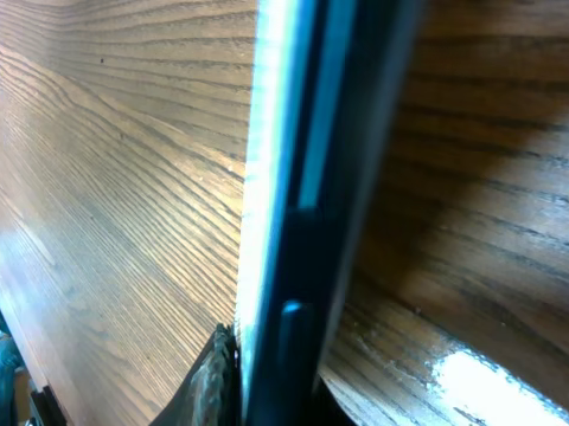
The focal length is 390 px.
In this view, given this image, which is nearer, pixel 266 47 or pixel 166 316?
pixel 266 47

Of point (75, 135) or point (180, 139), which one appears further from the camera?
point (75, 135)

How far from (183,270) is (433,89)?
13.2 centimetres

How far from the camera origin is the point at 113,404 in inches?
10.93

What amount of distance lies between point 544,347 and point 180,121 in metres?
0.14

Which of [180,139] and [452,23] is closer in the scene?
[452,23]

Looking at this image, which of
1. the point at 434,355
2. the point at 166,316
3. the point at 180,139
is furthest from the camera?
the point at 166,316

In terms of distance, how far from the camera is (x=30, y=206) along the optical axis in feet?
1.15

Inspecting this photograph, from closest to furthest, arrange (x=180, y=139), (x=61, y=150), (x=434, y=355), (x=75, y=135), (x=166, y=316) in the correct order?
1. (x=434, y=355)
2. (x=180, y=139)
3. (x=166, y=316)
4. (x=75, y=135)
5. (x=61, y=150)

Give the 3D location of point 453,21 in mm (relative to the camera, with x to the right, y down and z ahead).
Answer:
(36, -41, 83)

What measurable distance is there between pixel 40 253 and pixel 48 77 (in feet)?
0.57

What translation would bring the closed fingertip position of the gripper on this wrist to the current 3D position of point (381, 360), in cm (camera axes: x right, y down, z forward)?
(3.2, 0.8, 1.6)

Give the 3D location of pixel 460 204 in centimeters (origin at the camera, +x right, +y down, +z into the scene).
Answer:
(4.0, -0.2, 8.9)

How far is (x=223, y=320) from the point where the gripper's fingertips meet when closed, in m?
0.07

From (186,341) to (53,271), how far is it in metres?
0.21

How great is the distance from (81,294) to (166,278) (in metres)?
0.14

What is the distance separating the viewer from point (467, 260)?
90 mm

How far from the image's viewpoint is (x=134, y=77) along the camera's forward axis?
17.8 centimetres

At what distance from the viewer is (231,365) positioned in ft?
0.27

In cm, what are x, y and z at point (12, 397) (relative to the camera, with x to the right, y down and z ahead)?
(-100.6, 68.3, 136.4)

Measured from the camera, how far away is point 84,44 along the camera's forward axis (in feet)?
0.69

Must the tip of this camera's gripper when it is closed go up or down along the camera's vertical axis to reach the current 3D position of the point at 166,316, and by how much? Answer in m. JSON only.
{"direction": "down", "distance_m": 0.019}

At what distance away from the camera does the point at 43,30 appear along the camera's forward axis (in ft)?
0.82

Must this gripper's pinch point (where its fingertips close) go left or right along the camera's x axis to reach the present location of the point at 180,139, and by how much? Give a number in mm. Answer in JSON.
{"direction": "left", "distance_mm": 39}

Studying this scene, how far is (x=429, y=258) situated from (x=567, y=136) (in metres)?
0.04

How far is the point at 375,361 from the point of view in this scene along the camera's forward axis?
112 millimetres

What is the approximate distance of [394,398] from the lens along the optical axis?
0.361 ft
